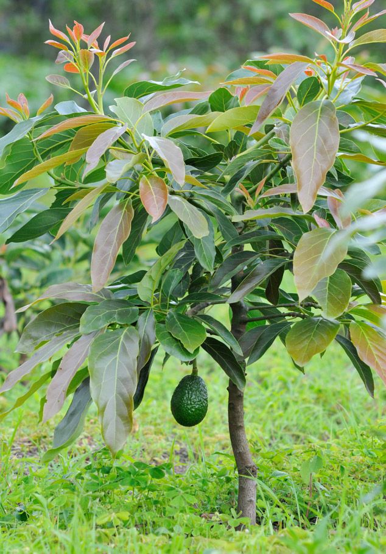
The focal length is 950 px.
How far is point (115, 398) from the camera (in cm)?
160.5
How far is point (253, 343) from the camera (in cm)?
185.6
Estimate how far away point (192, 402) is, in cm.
182.3
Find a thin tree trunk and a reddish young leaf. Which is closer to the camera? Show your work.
Thin tree trunk: pixel (240, 428), depth ≈ 191.3 cm
Reddish young leaf: pixel (110, 242), depth ≈ 164.3 cm
Compare the depths: 164.3 < 191.3
Answer: reddish young leaf
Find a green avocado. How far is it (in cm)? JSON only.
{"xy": [190, 401], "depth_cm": 182.3}
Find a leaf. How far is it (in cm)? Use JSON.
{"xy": [114, 383], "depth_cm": 161.5}
